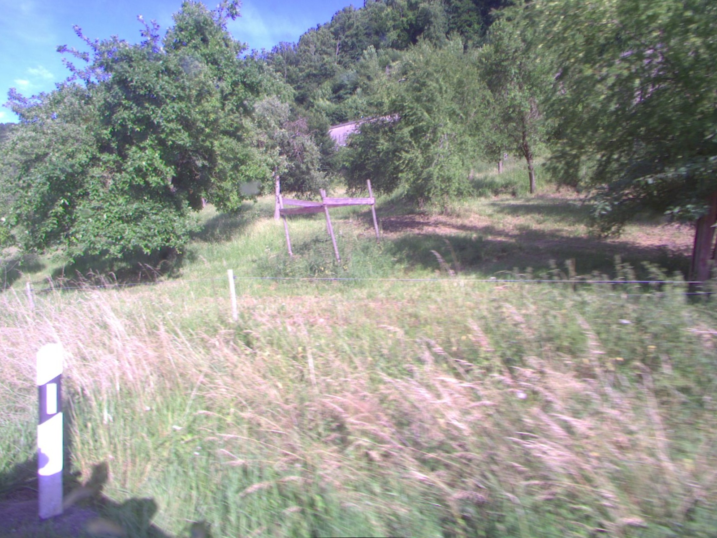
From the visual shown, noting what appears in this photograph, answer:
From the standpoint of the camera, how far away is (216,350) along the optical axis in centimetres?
562

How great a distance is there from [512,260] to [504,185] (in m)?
16.7

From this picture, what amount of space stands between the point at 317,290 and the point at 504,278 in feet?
12.5

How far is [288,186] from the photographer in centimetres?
2957

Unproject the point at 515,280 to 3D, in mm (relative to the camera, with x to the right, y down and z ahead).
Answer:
(2960, 209, 8304)

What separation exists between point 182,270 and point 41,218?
3900 millimetres

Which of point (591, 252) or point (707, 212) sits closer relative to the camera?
point (707, 212)

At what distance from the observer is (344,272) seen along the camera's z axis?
9.72 meters

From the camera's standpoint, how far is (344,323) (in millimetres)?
6711

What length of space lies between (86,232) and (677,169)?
1258 centimetres

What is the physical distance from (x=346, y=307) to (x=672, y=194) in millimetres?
5923

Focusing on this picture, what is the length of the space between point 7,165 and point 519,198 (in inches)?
791

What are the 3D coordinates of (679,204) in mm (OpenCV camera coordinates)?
(5035, -970, 6945)

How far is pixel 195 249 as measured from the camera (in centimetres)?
1576

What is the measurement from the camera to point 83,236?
11385mm

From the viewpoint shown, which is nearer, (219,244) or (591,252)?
(591,252)

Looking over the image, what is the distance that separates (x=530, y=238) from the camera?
12575 mm

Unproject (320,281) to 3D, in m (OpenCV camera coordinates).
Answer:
(-0.84, 0.26, 9.72)

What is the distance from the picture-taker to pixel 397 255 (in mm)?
10491

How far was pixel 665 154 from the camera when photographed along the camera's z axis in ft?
21.8

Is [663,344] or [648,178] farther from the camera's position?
[648,178]

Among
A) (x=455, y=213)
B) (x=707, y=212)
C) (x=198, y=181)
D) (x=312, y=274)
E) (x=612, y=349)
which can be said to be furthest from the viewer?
(x=455, y=213)

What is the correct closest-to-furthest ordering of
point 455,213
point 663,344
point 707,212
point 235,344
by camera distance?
point 663,344
point 235,344
point 707,212
point 455,213
